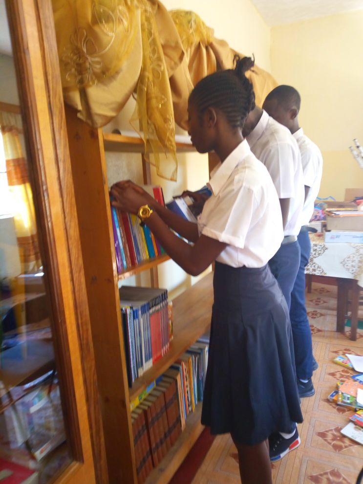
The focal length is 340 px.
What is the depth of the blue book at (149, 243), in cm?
120.2
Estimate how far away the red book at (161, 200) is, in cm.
125.0
